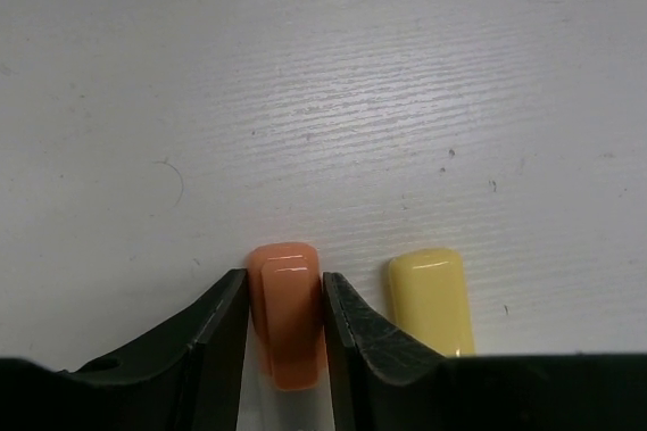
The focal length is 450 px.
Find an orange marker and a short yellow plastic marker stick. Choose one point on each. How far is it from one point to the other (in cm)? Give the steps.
Orange marker: pixel (284, 284), depth ≈ 13.8 cm
Short yellow plastic marker stick: pixel (429, 292), depth ≈ 14.0 cm
Gap across the image ≈ 4.5 cm
Depth gap = 14.0 − 13.8 = 0.2 cm
Distance = √(gap across the image² + depth gap²) = √(4.5² + 0.2²) = 4.5 cm
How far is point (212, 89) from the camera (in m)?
0.15
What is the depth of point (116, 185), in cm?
14.9
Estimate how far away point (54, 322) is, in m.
0.15
